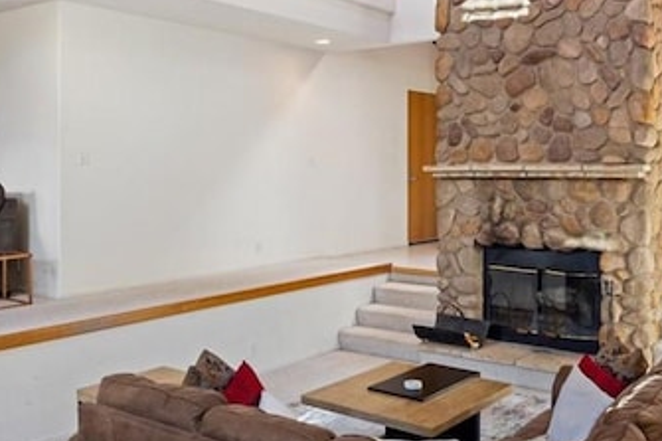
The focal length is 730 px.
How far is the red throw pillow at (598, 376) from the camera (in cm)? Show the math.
Opposite edges: (580, 359), (622, 392)
Actual size ≈ 19.4 cm
Size in pixels = sqrt((622 - 580)^2 + (392 - 359)^2) = 53 px
Distance from the camera = focal length * actual size / size in pixels = 730 * 19.4 / 53 = 267.2 cm
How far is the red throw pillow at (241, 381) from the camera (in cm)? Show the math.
Opposite edges: (245, 360), (245, 406)
Actual size ≈ 15.7 cm
Size in pixels = 406 - 360 = 46 px
Distance from the camera = focal length * actual size / size in pixels = 730 * 15.7 / 46 = 249.2 cm
